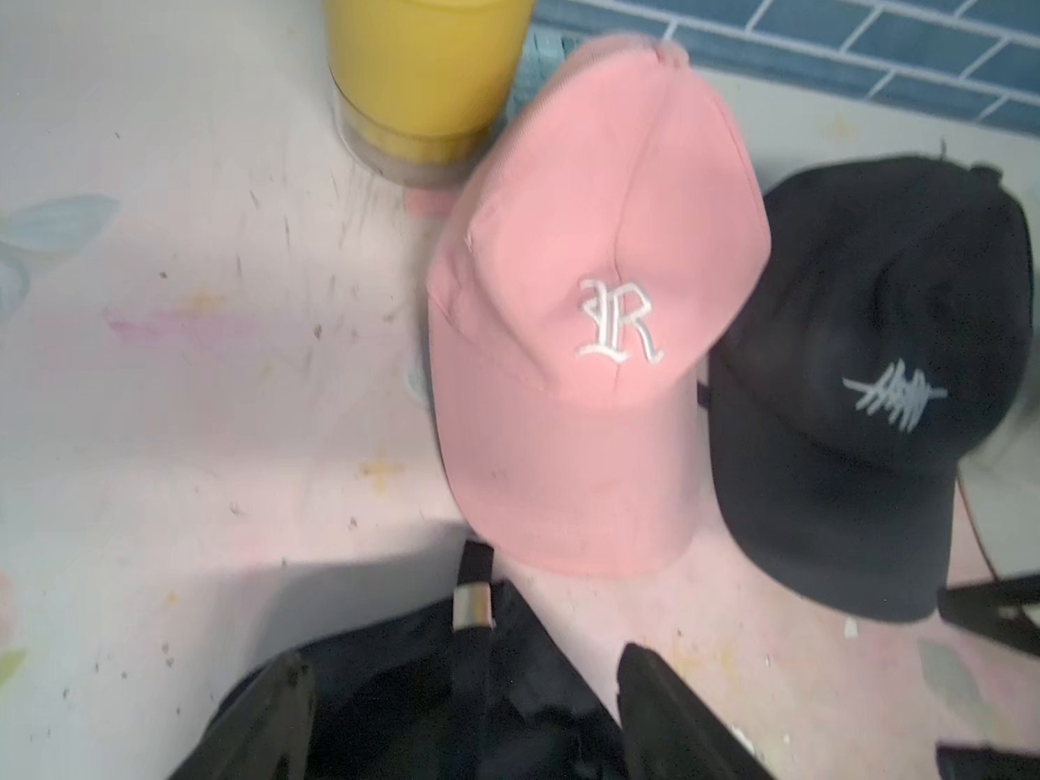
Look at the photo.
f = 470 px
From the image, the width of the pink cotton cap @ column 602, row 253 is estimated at 6 inches.
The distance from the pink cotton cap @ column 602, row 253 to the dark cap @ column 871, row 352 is 7 inches.
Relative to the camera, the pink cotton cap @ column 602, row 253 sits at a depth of 9 inches.
